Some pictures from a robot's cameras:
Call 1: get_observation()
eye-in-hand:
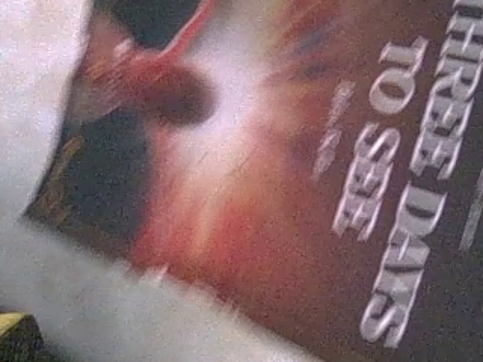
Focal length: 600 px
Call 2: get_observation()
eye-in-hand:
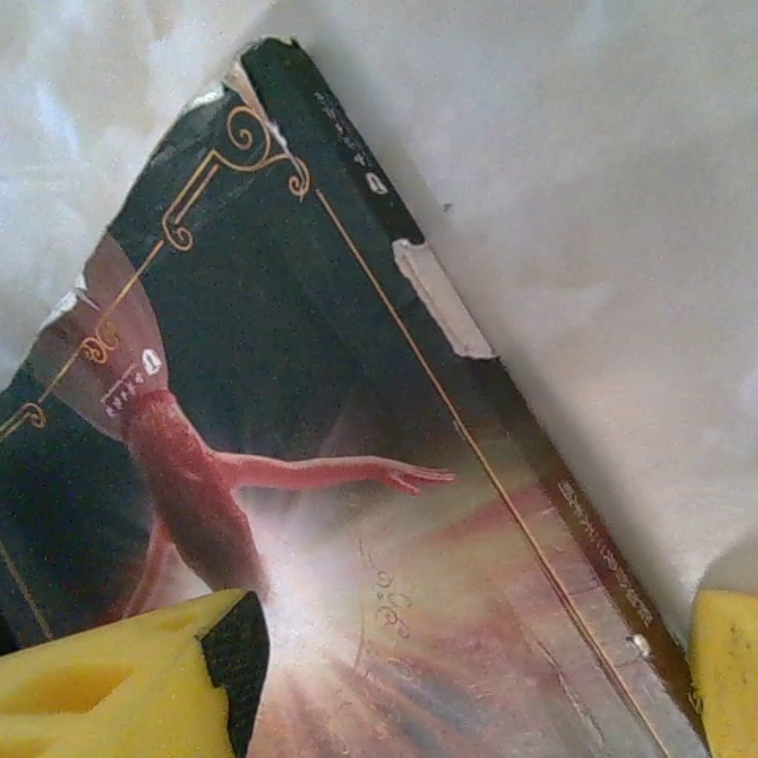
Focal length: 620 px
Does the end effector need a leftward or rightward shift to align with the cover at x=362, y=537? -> left
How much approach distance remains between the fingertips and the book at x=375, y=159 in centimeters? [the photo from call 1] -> ~9.7 cm
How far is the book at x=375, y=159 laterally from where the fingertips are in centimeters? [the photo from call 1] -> right: 2.4 cm
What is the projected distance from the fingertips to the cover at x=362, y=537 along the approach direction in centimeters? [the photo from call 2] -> ~1.6 cm
